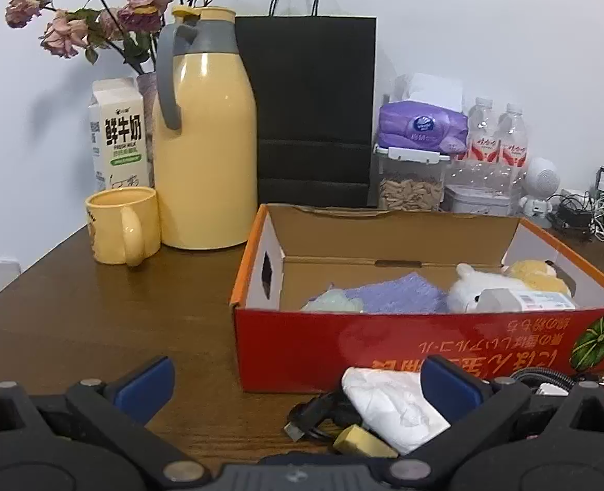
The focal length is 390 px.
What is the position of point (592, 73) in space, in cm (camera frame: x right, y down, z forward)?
(63.3, -38.5, 60.5)

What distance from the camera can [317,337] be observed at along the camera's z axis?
23.4cm

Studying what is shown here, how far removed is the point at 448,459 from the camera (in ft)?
0.201

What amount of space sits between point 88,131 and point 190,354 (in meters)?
0.612

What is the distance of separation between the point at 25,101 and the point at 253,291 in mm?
775

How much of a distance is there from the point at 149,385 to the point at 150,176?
527 millimetres

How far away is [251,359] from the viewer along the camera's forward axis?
0.242 metres

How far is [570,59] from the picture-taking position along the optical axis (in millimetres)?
600

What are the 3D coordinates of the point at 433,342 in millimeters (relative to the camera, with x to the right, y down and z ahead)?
(85, 62, 236)

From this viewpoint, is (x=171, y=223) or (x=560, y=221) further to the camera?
(x=560, y=221)

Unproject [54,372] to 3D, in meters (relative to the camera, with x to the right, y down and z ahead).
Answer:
(-0.202, 0.101, 0.256)

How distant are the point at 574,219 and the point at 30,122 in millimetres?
1168

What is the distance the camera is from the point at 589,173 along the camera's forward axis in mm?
688

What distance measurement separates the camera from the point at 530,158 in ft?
2.248

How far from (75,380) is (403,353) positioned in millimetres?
246

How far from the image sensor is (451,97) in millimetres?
575

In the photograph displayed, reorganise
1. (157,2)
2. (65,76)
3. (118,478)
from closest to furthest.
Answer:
1. (118,478)
2. (157,2)
3. (65,76)

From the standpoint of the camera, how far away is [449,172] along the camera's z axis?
65.1 centimetres

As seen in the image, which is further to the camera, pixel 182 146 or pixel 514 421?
pixel 182 146

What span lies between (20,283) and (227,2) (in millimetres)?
572

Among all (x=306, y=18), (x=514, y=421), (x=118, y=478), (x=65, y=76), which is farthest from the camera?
(x=65, y=76)

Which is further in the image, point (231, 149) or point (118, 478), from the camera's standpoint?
point (231, 149)

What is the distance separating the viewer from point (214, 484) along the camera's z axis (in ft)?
0.175
